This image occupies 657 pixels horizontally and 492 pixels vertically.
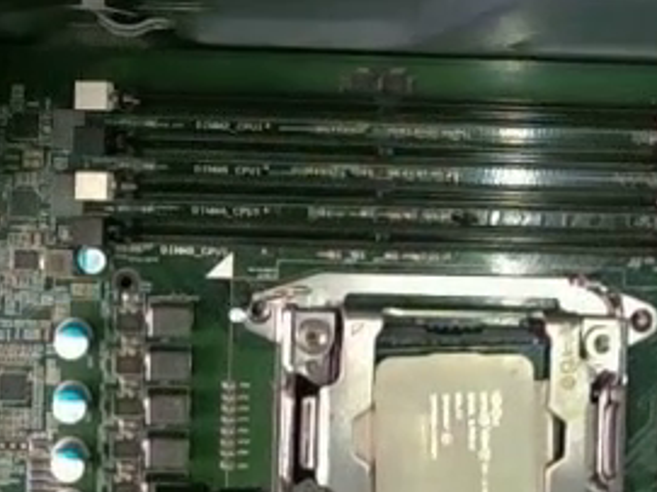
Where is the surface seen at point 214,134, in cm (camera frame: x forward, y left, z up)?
(22.8, 2.7, 2.7)

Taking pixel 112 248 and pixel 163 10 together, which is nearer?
pixel 163 10

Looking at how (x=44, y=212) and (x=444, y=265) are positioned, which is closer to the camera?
(x=44, y=212)

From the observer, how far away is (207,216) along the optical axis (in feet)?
0.753

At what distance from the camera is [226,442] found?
0.235 metres

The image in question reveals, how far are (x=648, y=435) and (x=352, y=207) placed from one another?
0.305 ft

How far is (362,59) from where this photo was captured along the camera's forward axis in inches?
9.10

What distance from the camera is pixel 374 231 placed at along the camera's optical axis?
0.781 ft

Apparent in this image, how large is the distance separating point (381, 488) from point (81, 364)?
0.076 metres

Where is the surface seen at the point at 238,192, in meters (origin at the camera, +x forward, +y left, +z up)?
(0.230, 0.022, 0.013)

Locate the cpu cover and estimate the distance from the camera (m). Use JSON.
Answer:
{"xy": [309, 401], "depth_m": 0.233}

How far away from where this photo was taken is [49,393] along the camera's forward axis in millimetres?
226

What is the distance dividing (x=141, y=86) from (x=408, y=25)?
0.065 meters

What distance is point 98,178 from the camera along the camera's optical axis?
0.679 ft

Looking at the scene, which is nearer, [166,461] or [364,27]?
[364,27]

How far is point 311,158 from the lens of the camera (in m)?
0.233

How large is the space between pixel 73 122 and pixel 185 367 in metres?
0.063

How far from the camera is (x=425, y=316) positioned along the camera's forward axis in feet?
0.789
